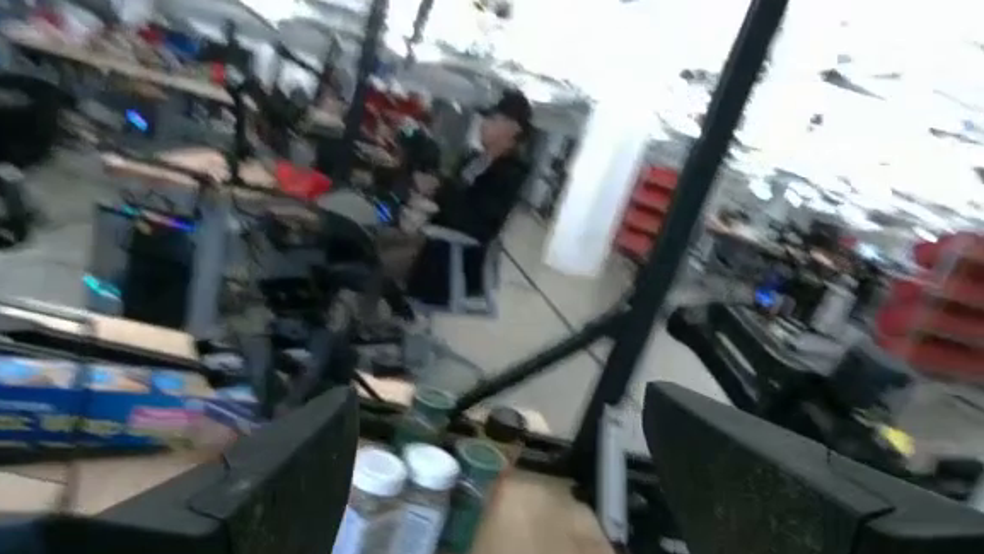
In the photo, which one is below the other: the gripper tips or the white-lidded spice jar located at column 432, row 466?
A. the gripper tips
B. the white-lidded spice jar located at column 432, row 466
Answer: B. the white-lidded spice jar located at column 432, row 466
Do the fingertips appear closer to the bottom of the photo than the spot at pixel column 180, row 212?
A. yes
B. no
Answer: A. yes
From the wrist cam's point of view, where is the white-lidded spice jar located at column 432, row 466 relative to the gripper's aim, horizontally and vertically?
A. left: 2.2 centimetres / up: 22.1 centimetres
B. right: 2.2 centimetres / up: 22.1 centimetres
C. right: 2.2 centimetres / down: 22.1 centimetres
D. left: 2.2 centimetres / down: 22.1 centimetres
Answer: D. left: 2.2 centimetres / down: 22.1 centimetres
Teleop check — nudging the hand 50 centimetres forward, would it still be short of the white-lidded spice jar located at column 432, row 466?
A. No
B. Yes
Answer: A. No
